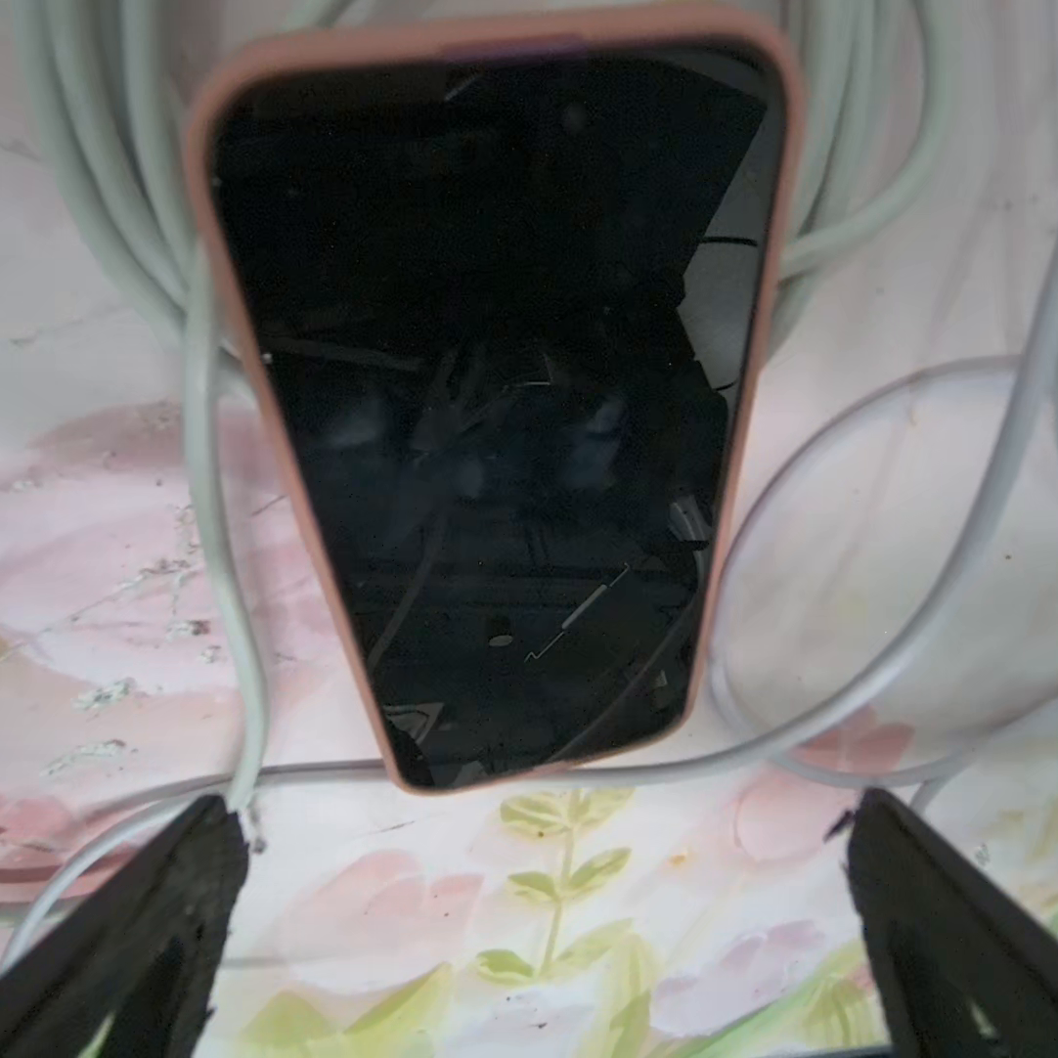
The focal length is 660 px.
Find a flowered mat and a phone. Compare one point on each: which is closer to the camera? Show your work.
Flowered mat: at (630, 900), depth ≈ 21.6 cm
Phone: at (490, 390), depth ≈ 9.5 cm
Compare the depths: 9.5 < 21.6
Closer to the camera: phone
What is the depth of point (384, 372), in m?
0.09
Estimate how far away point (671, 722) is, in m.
0.16
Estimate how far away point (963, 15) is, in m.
0.11
